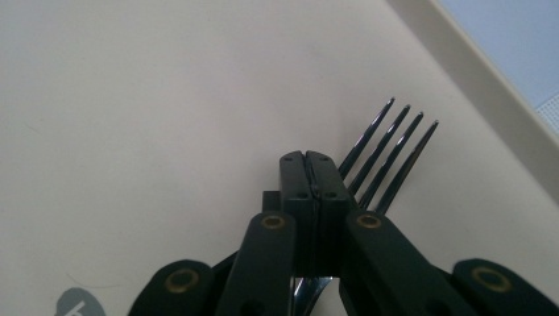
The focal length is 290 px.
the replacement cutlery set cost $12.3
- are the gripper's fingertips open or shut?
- shut, pressed together
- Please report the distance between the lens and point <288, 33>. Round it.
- About 13 cm
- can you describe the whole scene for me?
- a dark jointed gripper reaches in from the bottom, with a fork's tines sticking out past it to the upper right. the background is a plain off-white surface with a raised edge on the right, and there's something light blue beyond that edge. a bit of a grey round mark shows at the bottom left.
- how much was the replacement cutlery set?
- $12.3
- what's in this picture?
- a black gripper over a shiny metal fork, with a pale tray-like surface behind them.
